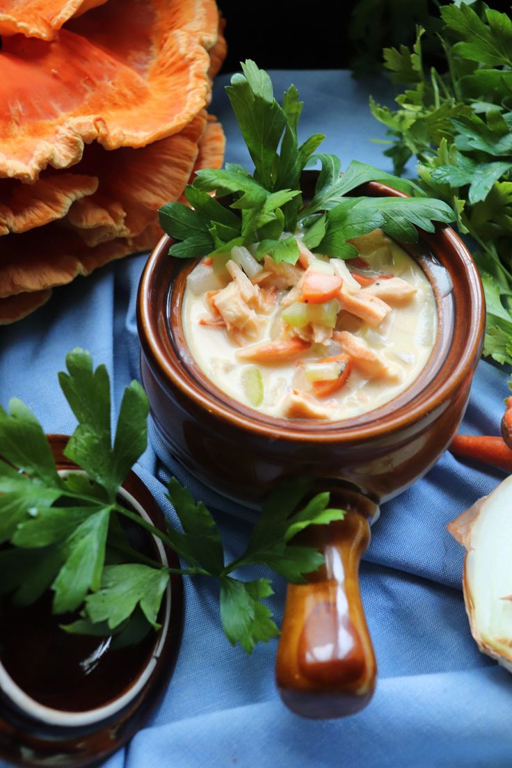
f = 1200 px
Depth estimate for the shredded chicken piece near (366, 357), please. Answer in mm. No need to be exact. Just the number. 409
If I'm looking through this camera, how far away is the brown ceramic soup crock near (318, 452)? Answer in mm. No need to be exact. Just the number. 383
Work out how far the shredded chicken piece near (366, 357) is from the bunch of parsley near (282, 194). Answer in mm. No need to be exact. Just the number. 70
How do pixel (53, 315) and the bowl of soup near (314, 406) compare, which is closer to the camera? bowl of soup near (314, 406)
